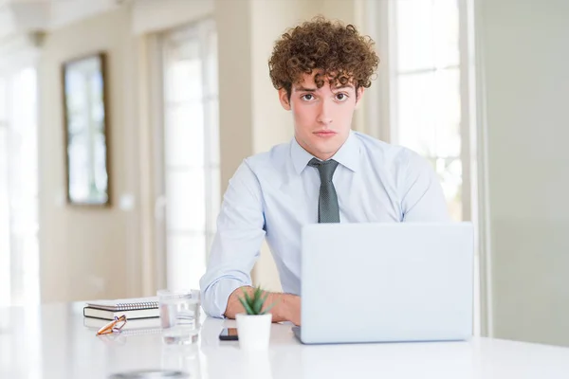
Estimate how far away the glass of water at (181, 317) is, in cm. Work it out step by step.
Edges: (178, 291), (178, 344)
Real size ≈ 10.8 cm
Size in pixels = 344 - 291 = 53 px
Focal length ≈ 870 px
Distance = focal length * real size / size in pixels = 870 * 10.8 / 53 = 177.3 cm
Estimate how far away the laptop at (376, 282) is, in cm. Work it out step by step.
Edges: (300, 282), (473, 282)
Real size ≈ 34.4 cm
Size in pixels = 473 - 300 = 173 px
Distance = focal length * real size / size in pixels = 870 * 34.4 / 173 = 173.0 cm
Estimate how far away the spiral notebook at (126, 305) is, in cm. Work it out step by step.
Edges: (85, 306), (158, 302)
Real size ≈ 18.1 cm
Size in pixels = sqrt((158 - 85)^2 + (306 - 302)^2) = 73 px
Distance = focal length * real size / size in pixels = 870 * 18.1 / 73 = 215.7 cm
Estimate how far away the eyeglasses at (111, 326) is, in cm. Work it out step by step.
Edges: (96, 335), (125, 315)
Real size ≈ 8.2 cm
Size in pixels = sqrt((125 - 96)^2 + (335 - 315)^2) = 35 px
Distance = focal length * real size / size in pixels = 870 * 8.2 / 35 = 203.8 cm
